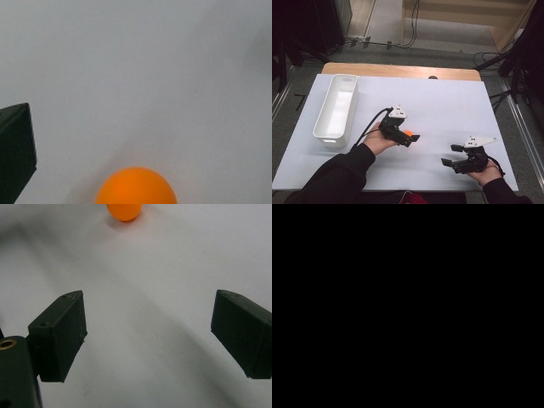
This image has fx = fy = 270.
Prompt: Pixel (195,64) and pixel (163,166): which of them is farther from the lens? Answer in a sentence.
Response: Pixel (195,64) sits farther back.

Prompt: How far apart are pixel (154,44) and pixel (227,127) in real space, point to point? Answer in a sentence.
Response: I get 3.6 in.

Prompt: What is the distance between the camera and pixel (253,122)? Answer in a sentence.
Response: I'd say 7.8 in.

Prompt: Which one is closer up, pixel (268,128) or pixel (154,44)? Tell me briefly.
Response: Looks like pixel (268,128).

Prompt: How far does pixel (187,93) lie from the point of view of this shot? Tell me briefly.
Response: Estimated at 8.1 in.

Prompt: Tell me if pixel (227,127) is nearer to the camera than 10 in. Yes or no?
Response: Yes

Prompt: Distance, pixel (195,64) to pixel (253,122)? Tell me briefly.
Response: approx 2.5 in

